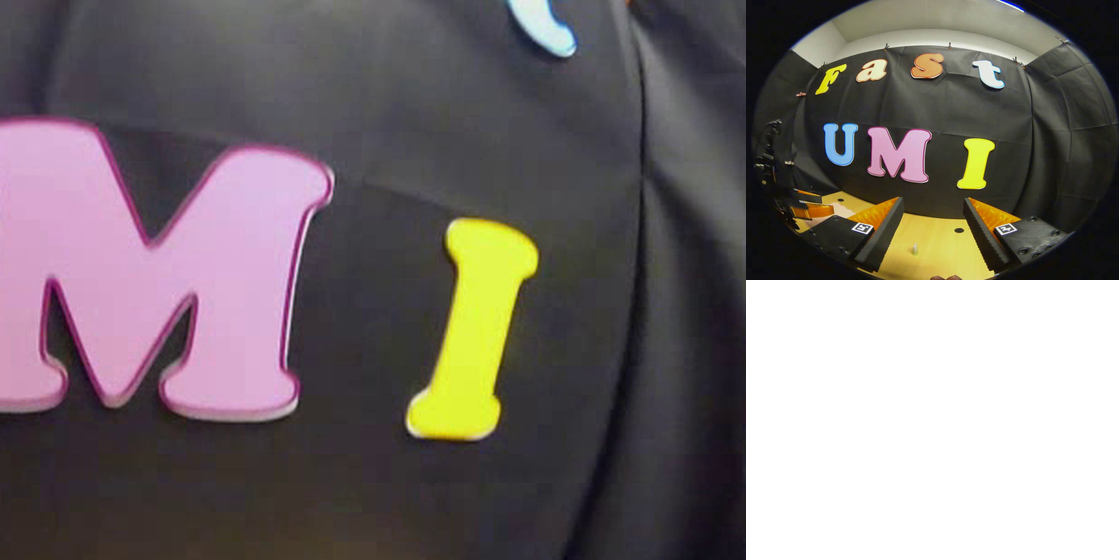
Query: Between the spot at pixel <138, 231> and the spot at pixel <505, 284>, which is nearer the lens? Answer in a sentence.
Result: It's the spot at pixel <138, 231>.
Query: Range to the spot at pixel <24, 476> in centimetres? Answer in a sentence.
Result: The spot at pixel <24, 476> sits about 49.8cm away.
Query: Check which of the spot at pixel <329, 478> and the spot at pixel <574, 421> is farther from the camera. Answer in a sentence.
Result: The spot at pixel <574, 421> is the farther one.
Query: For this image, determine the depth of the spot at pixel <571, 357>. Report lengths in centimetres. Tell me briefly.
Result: Roughly 80.7cm.
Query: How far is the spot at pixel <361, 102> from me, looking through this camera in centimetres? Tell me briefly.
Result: 63.2cm, roughly.
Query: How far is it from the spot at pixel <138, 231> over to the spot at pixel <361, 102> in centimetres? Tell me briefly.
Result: ~29.2cm
